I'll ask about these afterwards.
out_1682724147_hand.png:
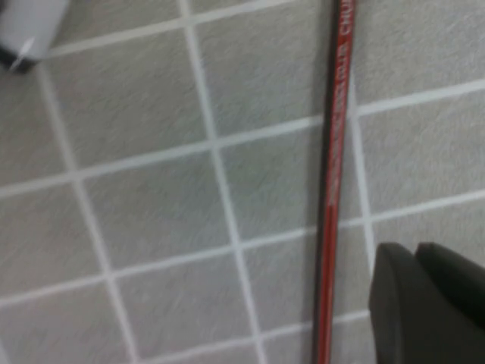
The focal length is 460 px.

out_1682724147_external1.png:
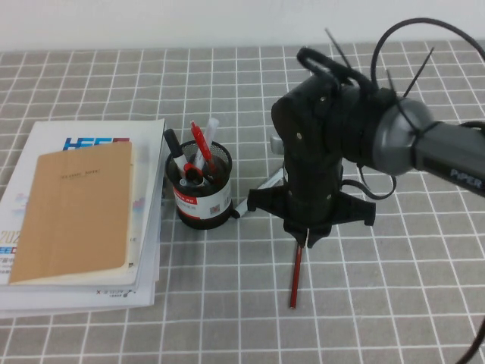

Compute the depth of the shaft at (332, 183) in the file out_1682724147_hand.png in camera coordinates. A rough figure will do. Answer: 171mm
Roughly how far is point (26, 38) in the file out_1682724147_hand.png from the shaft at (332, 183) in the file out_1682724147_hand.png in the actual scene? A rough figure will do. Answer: 115mm
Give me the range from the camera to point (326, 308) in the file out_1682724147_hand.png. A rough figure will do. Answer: 187mm
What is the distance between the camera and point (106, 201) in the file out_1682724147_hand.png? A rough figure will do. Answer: 172mm
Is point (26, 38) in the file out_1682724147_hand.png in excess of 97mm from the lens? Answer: yes
